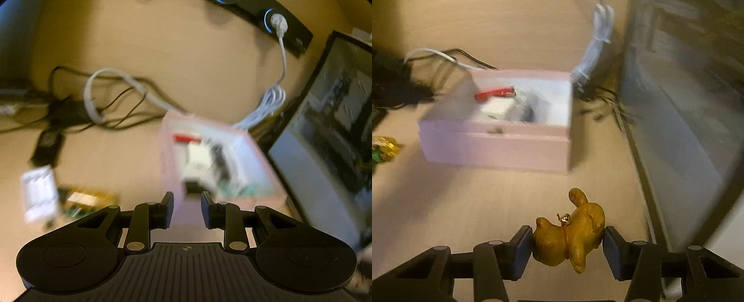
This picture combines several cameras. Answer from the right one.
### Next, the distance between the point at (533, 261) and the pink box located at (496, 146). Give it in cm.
14.5 cm

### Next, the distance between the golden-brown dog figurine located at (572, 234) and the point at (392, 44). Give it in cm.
59.8 cm

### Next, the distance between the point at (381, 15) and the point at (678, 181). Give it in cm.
65.1 cm

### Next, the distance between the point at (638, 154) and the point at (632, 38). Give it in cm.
18.5 cm

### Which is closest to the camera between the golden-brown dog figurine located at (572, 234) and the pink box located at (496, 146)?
the golden-brown dog figurine

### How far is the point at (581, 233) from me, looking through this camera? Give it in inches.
4.7 in

